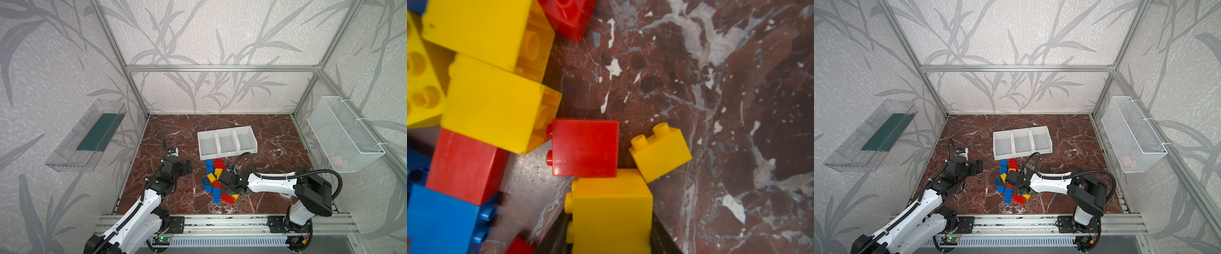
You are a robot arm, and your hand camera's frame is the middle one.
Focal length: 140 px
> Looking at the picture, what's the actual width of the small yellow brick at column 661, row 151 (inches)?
1.3
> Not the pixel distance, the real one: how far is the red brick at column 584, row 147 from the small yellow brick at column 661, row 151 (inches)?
1.8
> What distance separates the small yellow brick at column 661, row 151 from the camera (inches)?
3.4
